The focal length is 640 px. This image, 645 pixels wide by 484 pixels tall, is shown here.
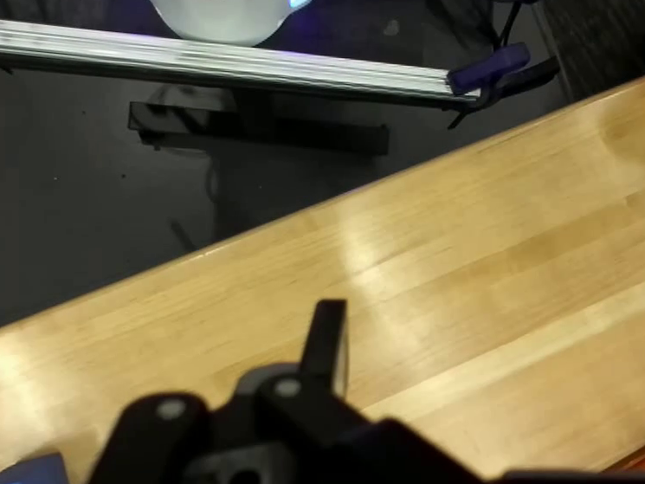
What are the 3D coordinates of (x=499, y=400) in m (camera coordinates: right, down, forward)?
(0.158, 0.141, 0.546)

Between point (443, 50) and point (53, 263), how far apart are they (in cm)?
117.9

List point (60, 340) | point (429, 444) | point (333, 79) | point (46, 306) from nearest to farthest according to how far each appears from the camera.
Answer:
point (429, 444), point (60, 340), point (333, 79), point (46, 306)

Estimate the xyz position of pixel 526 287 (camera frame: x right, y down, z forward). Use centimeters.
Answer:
(18.4, 4.1, 55.4)

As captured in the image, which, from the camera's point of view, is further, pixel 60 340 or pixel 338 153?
pixel 338 153

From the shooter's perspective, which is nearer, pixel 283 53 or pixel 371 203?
pixel 371 203

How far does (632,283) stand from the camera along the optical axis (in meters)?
0.555

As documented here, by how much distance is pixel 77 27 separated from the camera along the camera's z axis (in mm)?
672

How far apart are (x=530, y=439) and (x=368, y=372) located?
0.520 feet

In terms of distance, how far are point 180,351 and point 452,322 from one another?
0.231 metres

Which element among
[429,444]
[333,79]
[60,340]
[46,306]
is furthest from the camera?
[46,306]

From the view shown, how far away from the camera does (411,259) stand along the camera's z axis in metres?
0.554

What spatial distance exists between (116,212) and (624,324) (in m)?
1.283

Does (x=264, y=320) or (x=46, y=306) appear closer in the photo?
(x=264, y=320)

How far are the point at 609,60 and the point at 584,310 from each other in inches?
53.21

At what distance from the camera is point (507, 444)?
54.4 cm

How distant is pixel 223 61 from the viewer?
66.3 cm

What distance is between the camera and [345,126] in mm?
1559

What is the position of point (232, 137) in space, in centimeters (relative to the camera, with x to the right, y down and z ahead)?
(-21.1, -25.0, 157.2)

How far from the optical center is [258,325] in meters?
0.545

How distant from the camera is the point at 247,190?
1595mm

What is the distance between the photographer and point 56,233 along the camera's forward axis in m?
1.571

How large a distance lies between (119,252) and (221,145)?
35.0 cm
